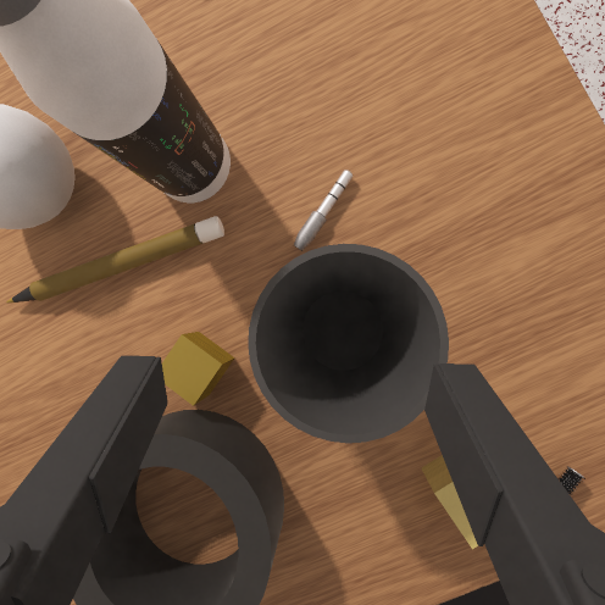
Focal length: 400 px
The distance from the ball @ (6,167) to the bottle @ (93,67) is 0.108 metres.
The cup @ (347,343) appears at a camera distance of 0.232 metres.
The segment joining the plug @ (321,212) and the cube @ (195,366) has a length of 0.110 metres.
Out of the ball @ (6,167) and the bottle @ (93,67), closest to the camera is the bottle.
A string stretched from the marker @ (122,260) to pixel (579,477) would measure 0.275 metres.
